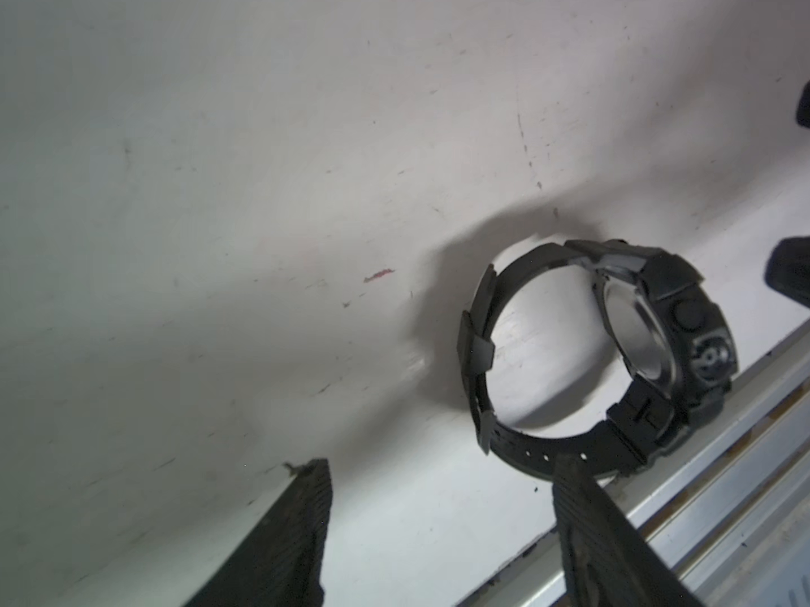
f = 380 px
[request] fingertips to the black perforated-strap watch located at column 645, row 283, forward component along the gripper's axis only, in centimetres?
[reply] I'd say 3.2 centimetres.
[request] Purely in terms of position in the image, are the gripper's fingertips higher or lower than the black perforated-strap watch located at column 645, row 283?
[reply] The gripper's fingertips are lower in the image.
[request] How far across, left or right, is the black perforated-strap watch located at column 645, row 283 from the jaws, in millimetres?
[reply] 57 millimetres right to line up with the black perforated-strap watch located at column 645, row 283.
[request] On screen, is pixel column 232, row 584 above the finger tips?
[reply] No.
